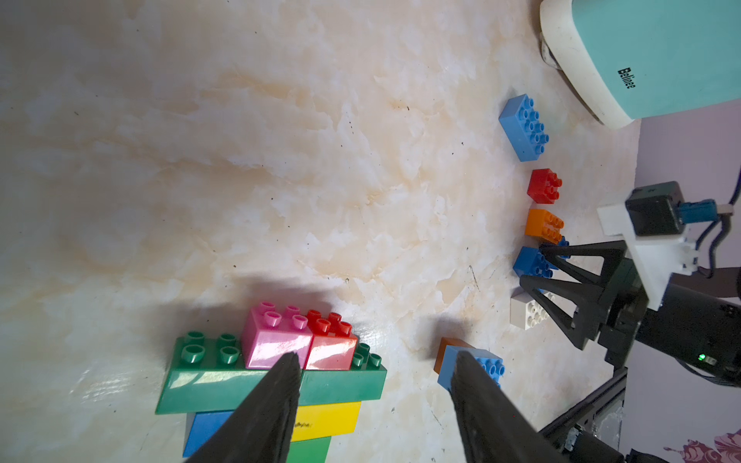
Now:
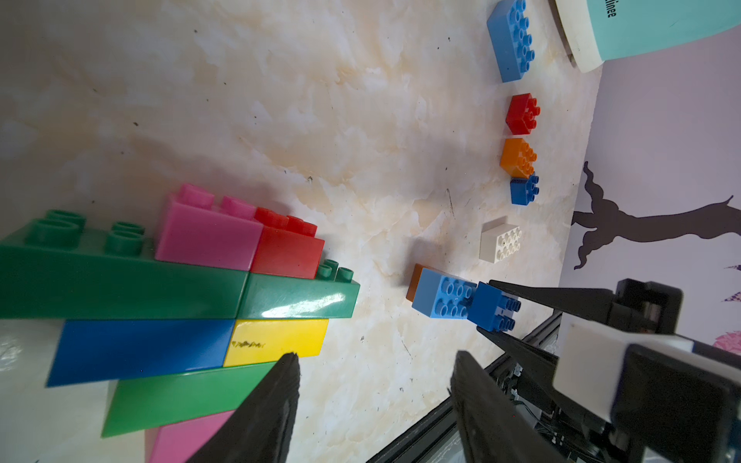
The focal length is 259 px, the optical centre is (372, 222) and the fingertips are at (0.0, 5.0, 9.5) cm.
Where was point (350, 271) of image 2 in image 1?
[378, 358]
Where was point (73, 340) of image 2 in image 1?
[199, 427]
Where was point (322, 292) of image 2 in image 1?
[355, 380]
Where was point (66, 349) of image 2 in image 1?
[194, 433]
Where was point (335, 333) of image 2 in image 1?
[368, 406]
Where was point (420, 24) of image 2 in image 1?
[435, 141]
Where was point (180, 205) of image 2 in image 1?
[261, 329]
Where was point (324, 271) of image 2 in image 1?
[357, 361]
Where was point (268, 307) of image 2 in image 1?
[316, 395]
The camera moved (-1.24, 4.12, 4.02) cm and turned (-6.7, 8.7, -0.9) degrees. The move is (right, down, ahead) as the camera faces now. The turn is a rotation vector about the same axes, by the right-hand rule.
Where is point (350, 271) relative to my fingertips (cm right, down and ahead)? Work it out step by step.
Same point in image 1: (378, 358)
Lens distortion: small, but non-square pixels can throw off triangulation
Estimated depth ≈ 14.9 cm
Right of the camera = (x - centre x) * depth / focal length = (350 - 372) * 14.9 / 259 = -1.3 cm
Down from the camera = (y - centre y) * depth / focal length = (271 - 222) * 14.9 / 259 = 2.8 cm
From the fingertips = (right, down, depth) - fingertips = (-1.3, 2.8, 14.9) - (0.0, 5.0, 9.5) = (-1.3, -2.2, 5.4) cm
Between the fingers? no
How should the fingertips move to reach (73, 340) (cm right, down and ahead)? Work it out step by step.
Same point in image 1: (199, 427)
Lens distortion: small
Corrected for the turn = (199, 427) rotated by (6.7, -8.7, 0.9) degrees = (151, 399)
Disparity in x = 151 - 73 = 78 px
Pixels from centre = 151 - 372 = -221 px
Depth = (focal length * move right - pixels from centre * move ahead) / disparity = (259 * (-1.24) - (-221) * 4.02) / 78 = (-321.16 - (-888.42)) / 78 = 567.26 / 78 = 7.3 cm
Right of the camera ≈ -8.4 cm
Down from the camera ≈ 3.1 cm
From the fingertips = (right, down, depth) - fingertips = (-8.4, 3.1, 7.3) - (0.0, 5.0, 9.5) = (-8.4, -1.9, -2.2) cm
Between the fingers? no
